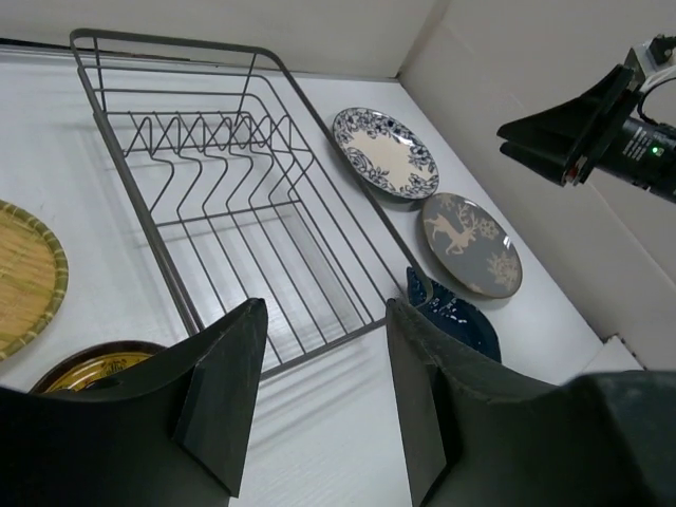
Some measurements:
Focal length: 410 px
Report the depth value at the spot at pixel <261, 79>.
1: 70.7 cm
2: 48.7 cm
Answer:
1
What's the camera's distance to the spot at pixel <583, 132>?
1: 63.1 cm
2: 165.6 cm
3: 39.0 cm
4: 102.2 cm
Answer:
3
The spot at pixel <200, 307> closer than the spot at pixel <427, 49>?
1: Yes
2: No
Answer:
1
